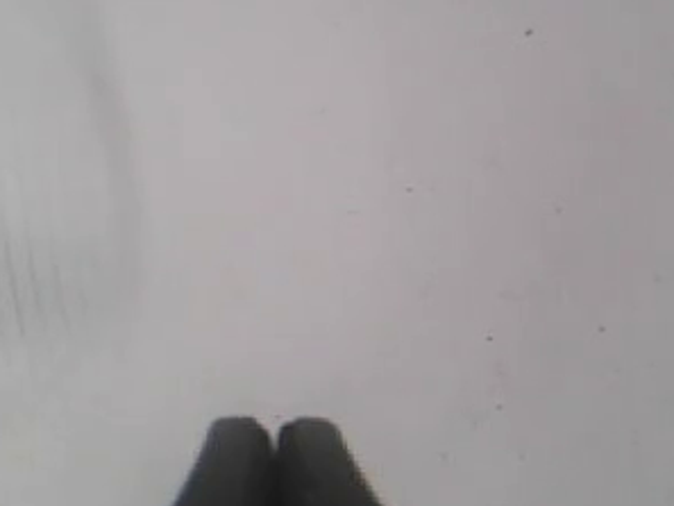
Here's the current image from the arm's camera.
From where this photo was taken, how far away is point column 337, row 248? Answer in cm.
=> 28.1 centimeters
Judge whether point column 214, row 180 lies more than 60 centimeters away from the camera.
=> no
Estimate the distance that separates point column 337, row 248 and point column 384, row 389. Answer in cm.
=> 3.8 centimeters
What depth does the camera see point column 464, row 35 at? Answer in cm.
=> 26.6 centimeters
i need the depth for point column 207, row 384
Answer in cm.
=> 29.3 centimeters
